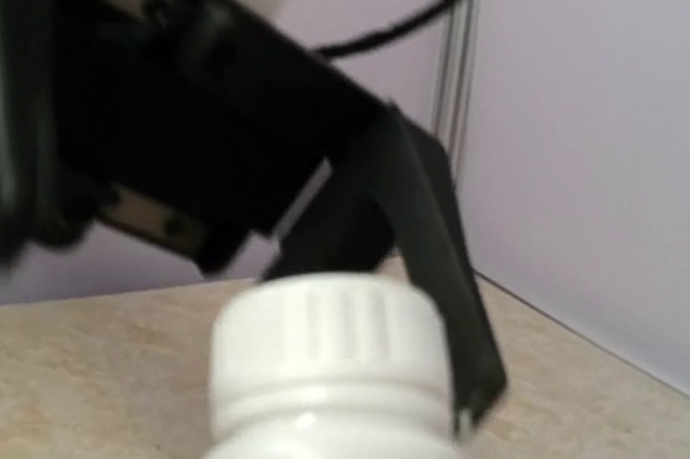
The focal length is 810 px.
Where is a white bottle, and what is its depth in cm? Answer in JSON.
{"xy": [329, 364], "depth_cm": 8.6}
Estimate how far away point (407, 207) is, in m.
0.177
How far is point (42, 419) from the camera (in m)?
0.565
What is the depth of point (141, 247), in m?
0.838
